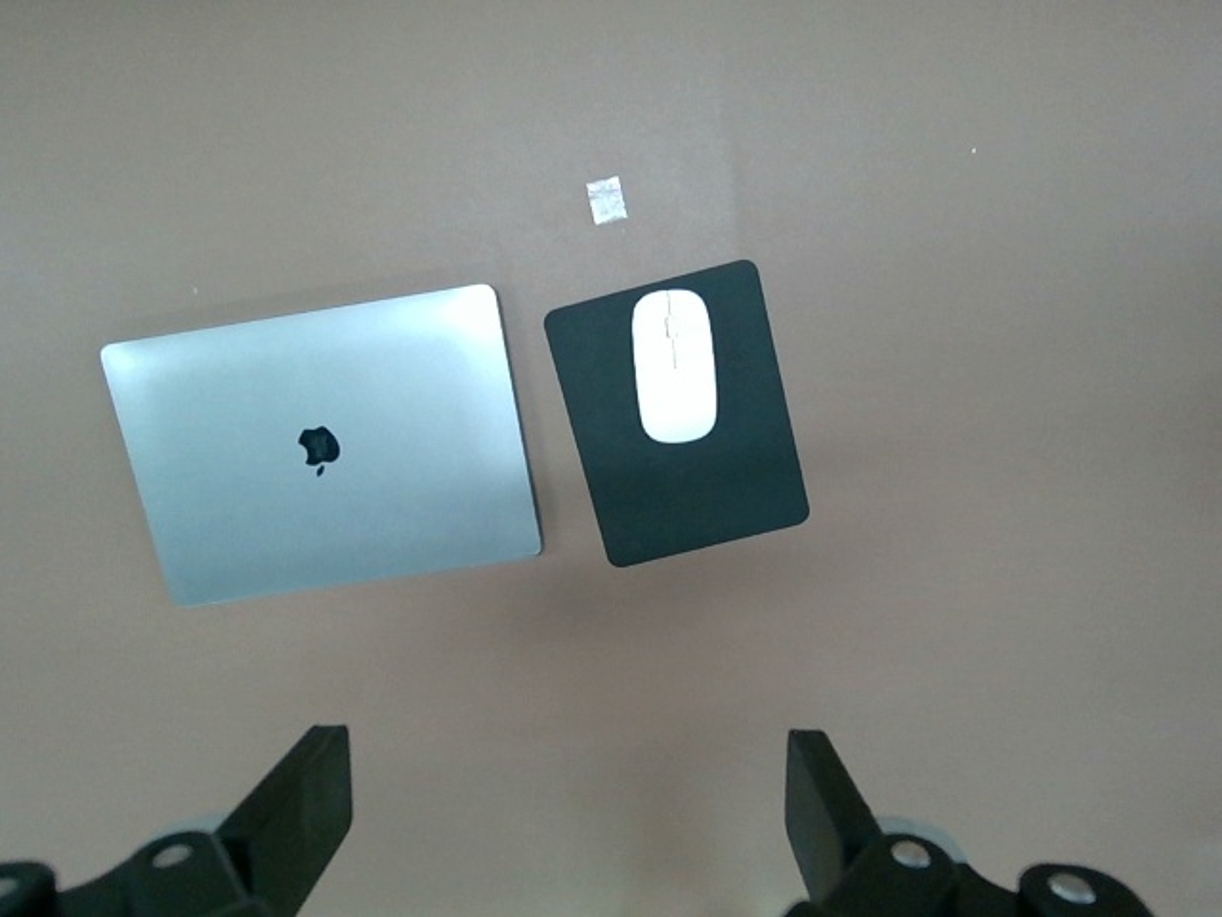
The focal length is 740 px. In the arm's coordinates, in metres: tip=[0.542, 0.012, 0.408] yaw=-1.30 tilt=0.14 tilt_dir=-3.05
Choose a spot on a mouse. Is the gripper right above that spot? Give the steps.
Mouse: at (674, 365)
Spot straight below the gripper: (617, 426)
Offset right in the image: about 0.045 m
Offset up in the image: about 0.045 m
Image right, in the arm's axes = (cos(yaw), sin(yaw)) = (cos(-1.30), sin(-1.30)) = (0.267, -0.964)
Image up, in the arm's axes = (-sin(yaw), cos(yaw)) = (0.964, 0.267)
Move = offset right * image right + offset up * image up = 0.045 * (0.267, -0.964) + 0.045 * (0.964, 0.267) = (0.055, -0.031) m
Goal = tip + move = (0.542, 0.012) + (0.055, -0.031) = (0.597, -0.019) m
Distance to move = sqrt(0.055^2 + (-0.031)^2) = 0.063 m
Lined up (within 0.02 m)? 0.063 >= 0.02, so no
